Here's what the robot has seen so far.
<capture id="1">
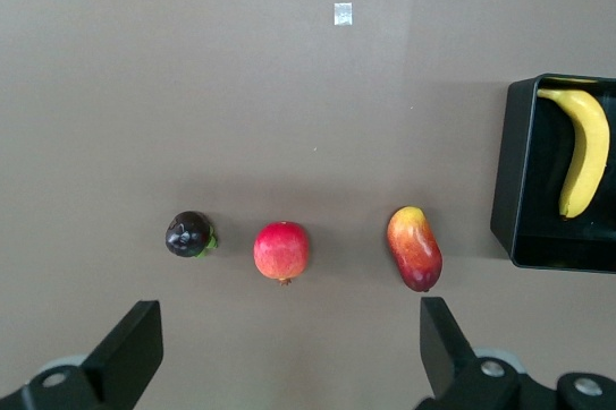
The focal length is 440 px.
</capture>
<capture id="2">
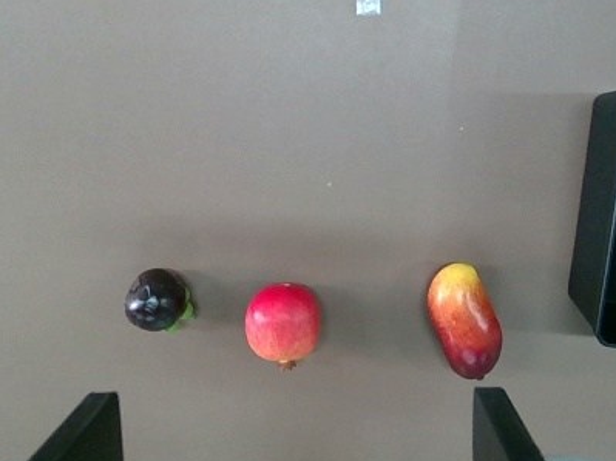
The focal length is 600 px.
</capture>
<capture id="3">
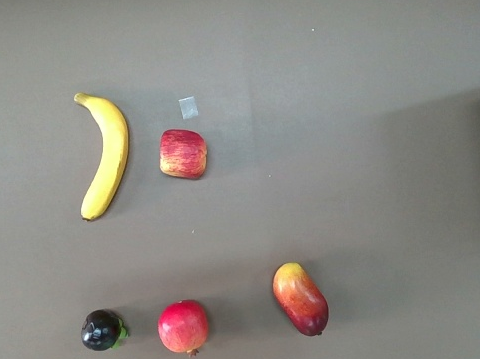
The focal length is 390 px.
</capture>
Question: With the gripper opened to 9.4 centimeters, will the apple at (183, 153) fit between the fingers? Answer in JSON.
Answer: {"value": true}

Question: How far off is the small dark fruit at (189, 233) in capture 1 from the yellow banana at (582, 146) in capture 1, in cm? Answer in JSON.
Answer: {"value_cm": 54.7}

